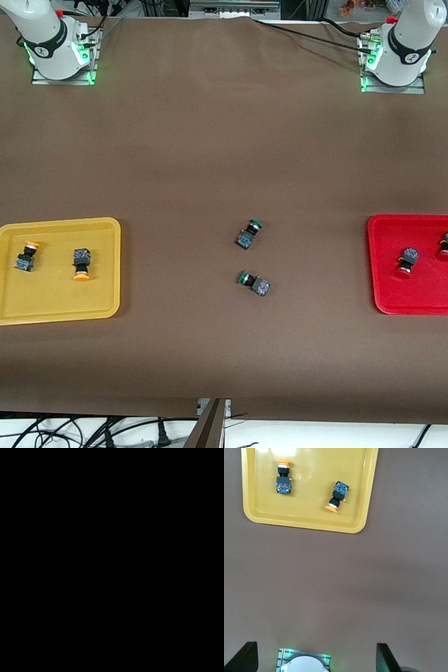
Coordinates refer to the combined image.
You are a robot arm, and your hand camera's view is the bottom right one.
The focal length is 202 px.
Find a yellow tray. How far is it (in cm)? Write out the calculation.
Position in the image: (310, 521)
Opposite edges: (243, 490), (371, 490)
Size in pixels = 371 − 243 = 128 px
Physical size ≈ 33.7 cm
Distance from the camera = focal length × physical size / size in pixels = 202 × 33.7 / 128 = 53.2 cm
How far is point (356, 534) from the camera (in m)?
0.596
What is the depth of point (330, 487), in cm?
55.2
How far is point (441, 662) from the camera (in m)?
0.783
